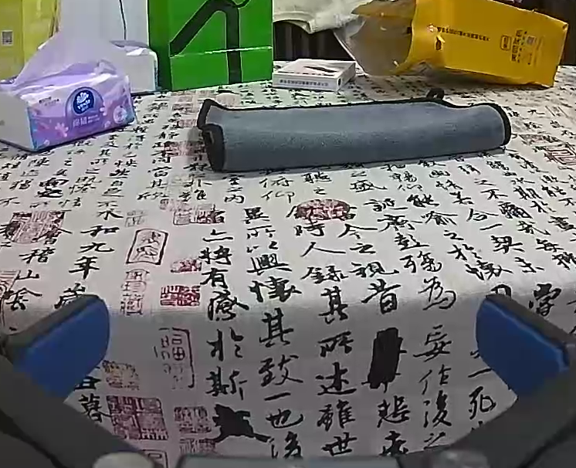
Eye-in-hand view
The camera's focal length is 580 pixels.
What's the range from the camera to the spot at pixel (264, 436) in m? Tell me briefly.

About 0.353m.

Depth reading at the spot at pixel (375, 227) in m? Tell me briefly.

Close to 0.409m.

Say the depth of the spot at pixel (0, 103). Give it in m. Tell me briefly.

Around 0.560m.

How far back from the spot at pixel (198, 398) is the spot at pixel (437, 36) along the optical axis in m? Tell me briefly.

by 0.393m

Roughly how far is the spot at pixel (264, 436) from the spot at pixel (198, 398) in the actual scene in m? Tell me briefly.

Straight line: 0.051m.

Where along the depth axis is the spot at pixel (408, 374), counting from the camera in m? Tell me briefly.

The depth is 0.344m.

